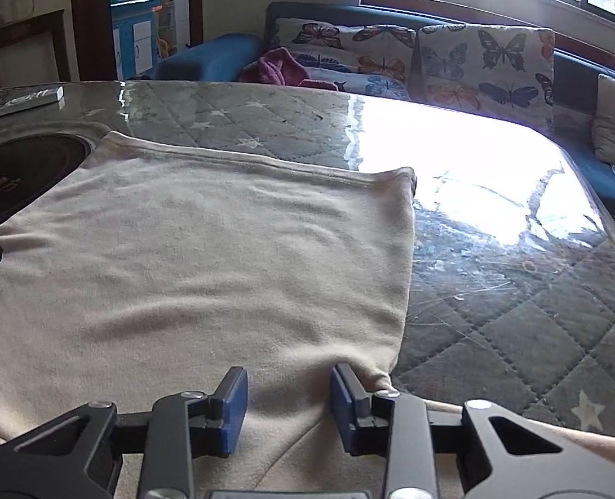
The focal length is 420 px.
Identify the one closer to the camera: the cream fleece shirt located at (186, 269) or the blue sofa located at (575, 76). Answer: The cream fleece shirt.
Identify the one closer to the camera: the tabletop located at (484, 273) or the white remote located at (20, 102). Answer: The tabletop.
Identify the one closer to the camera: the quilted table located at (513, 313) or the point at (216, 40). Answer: The quilted table located at (513, 313).
